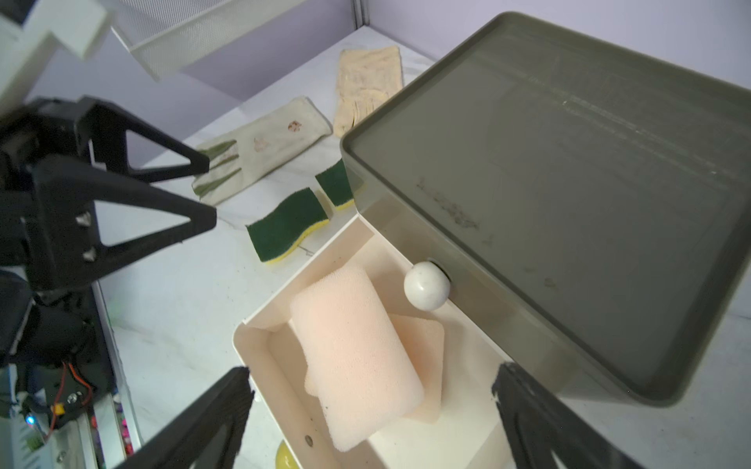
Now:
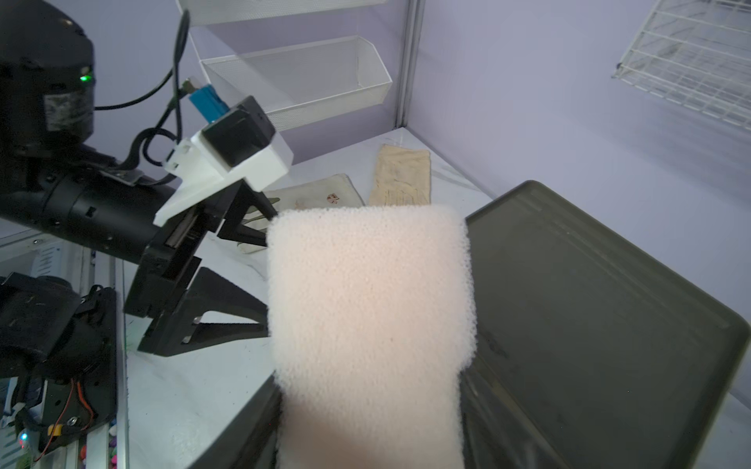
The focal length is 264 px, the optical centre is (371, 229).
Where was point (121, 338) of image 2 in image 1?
[104, 316]
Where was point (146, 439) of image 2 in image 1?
[148, 400]
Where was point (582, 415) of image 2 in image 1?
[577, 273]
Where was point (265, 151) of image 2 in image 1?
moved
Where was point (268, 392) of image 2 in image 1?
on the gripper
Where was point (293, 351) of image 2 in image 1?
moved
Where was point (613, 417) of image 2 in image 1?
[618, 267]
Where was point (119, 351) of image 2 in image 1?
[104, 328]
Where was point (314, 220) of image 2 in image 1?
moved
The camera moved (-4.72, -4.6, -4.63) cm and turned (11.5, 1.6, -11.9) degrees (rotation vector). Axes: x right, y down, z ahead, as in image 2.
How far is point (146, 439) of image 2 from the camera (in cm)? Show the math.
In image 1: (148, 400)
Lens distortion: small, but non-square pixels can throw off triangulation
Depth by eye ≈ 32.1 cm
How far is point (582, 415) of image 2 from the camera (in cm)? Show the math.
In image 1: (577, 273)
Lens distortion: small, but non-square pixels can throw off triangulation
Depth by eye ≈ 17.0 cm
